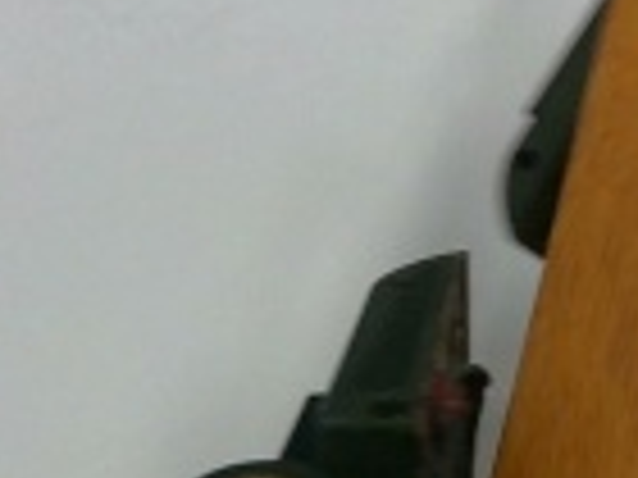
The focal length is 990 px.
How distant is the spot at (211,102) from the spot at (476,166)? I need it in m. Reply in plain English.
The actual distance between the spot at (476,166) and the spot at (211,102) is close to 0.101 m.

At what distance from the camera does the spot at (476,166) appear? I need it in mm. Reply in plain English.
The spot at (476,166) is at a depth of 334 mm.

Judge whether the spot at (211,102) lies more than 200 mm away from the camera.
yes

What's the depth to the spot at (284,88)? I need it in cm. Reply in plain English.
The spot at (284,88) lies at roughly 37.3 cm from the camera.

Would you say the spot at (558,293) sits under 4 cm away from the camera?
no

